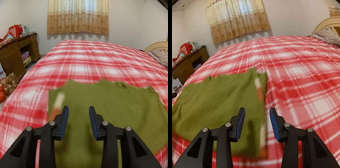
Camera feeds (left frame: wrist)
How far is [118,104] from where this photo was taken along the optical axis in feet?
0.705

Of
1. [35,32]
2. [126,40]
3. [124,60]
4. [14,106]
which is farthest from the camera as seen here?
[126,40]

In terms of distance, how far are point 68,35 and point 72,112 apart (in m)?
2.031

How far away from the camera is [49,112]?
0.548 ft

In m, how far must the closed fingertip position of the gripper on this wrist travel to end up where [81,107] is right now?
0.055

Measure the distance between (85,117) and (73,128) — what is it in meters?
0.037

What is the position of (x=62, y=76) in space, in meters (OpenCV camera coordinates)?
(-0.083, -0.031, 0.301)

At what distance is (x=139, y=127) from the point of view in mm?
150

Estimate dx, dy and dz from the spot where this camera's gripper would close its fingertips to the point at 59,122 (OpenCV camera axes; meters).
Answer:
(-0.016, 0.000, -0.051)

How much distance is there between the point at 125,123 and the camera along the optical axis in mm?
167

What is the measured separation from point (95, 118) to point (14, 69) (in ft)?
5.063

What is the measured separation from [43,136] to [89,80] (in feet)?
0.834

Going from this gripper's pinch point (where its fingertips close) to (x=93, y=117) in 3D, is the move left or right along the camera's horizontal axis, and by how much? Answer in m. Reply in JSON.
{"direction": "right", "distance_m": 0.023}

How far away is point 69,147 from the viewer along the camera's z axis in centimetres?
10.9

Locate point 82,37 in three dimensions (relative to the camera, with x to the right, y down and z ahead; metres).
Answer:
(-0.007, -1.193, 1.753)

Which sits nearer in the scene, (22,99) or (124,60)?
(22,99)

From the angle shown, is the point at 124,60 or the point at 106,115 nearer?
the point at 106,115

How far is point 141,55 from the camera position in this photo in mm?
823

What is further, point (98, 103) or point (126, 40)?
point (126, 40)

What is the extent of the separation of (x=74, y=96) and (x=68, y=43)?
85.9cm

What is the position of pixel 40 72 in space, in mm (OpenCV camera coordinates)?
(-200, -57, 322)

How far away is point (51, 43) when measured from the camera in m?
1.776

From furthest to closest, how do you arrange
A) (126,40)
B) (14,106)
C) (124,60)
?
(126,40) → (124,60) → (14,106)

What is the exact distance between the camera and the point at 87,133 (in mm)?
137

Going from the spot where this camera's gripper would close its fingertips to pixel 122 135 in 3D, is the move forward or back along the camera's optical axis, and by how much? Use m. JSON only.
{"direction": "back", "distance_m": 0.065}

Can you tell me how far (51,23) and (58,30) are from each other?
0.879 feet

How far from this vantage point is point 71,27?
151.7 centimetres
